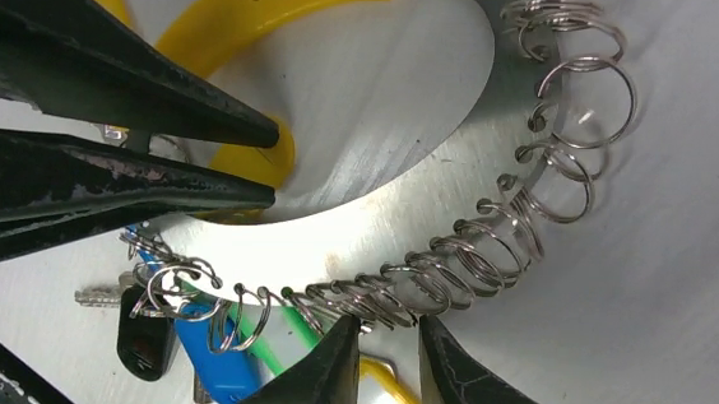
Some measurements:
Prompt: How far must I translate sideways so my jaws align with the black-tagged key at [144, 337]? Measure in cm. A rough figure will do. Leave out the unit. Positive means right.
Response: -9

